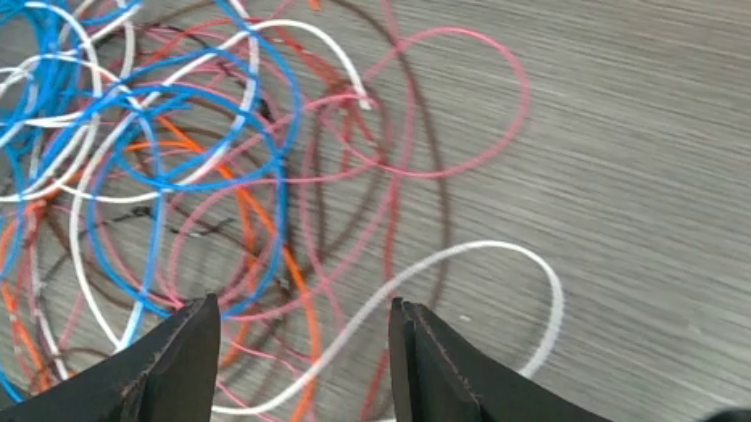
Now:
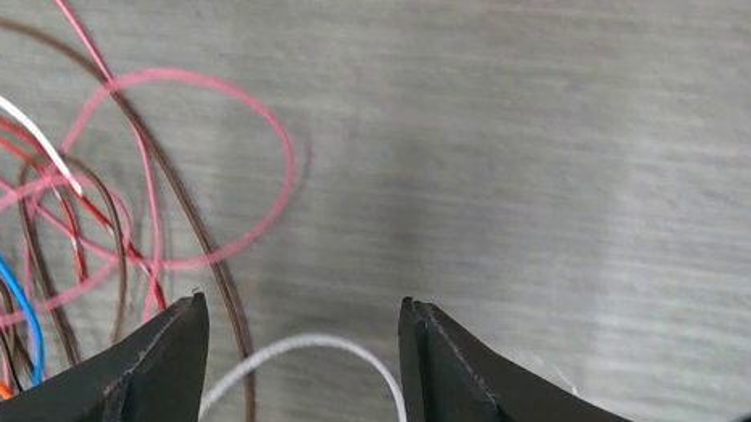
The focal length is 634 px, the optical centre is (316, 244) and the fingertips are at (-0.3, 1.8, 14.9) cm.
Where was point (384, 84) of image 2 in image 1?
[593, 83]
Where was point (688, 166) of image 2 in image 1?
out of view
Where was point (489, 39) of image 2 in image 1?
[678, 65]
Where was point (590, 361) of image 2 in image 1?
[710, 309]
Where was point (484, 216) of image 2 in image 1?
[647, 185]
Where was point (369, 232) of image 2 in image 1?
[558, 181]
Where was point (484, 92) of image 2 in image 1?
[666, 100]
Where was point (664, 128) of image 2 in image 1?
out of view
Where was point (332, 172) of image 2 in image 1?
[540, 135]
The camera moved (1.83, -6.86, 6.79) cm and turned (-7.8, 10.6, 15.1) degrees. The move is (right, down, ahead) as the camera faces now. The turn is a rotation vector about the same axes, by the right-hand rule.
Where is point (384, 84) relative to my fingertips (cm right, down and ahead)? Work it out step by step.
Match in image 1: (593, 83)
Lens distortion: small
Without the rotation = (593, 83) rotated by (7.8, -10.6, -15.1) degrees = (413, -53)
Disparity in y = -53 − 84 = -137 px
Pixels from centre = -53 − 244 = -297 px
Depth = (focal length × move down − pixels from centre × move ahead) ÷ disparity = (634 × (-6.86) − (-297) × 6.79) ÷ (-137) = (-4349.24 − (-2016.63)) ÷ (-137) = -2332.61 ÷ (-137) = 17.0 cm
Right of the camera = (x − centre x) × depth ÷ focal length = (384 − 316) × 17.0 ÷ 634 = 1.8 cm
Down from the camera = (y − centre y) × depth ÷ focal length = (84 − 244) × 17.0 ÷ 634 = -4.3 cm
From the fingertips = (right, down, depth) − fingertips = (1.8, -4.3, 17.0) − (-0.3, 1.8, 14.9) = (2.1, -6.1, 2.1) cm
Would the fingertips close on that exact spot? no
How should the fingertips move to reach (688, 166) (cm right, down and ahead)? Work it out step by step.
Match in image 1: out of view, so can't triangulate
Estimated depth ≈ 15.8 cm
Right of the camera = (x − centre x) × depth ÷ focal length = (688 − 316) × 15.8 ÷ 634 = 9.3 cm
Down from the camera = (y − centre y) × depth ÷ focal length = (166 − 244) × 15.8 ÷ 634 = -1.9 cm
From the fingertips = (right, down, depth) − fingertips = (9.3, -1.9, 15.8) − (-0.3, 1.8, 14.9) = (9.6, -3.7, 0.9) cm
Would the fingertips close on that exact spot? no
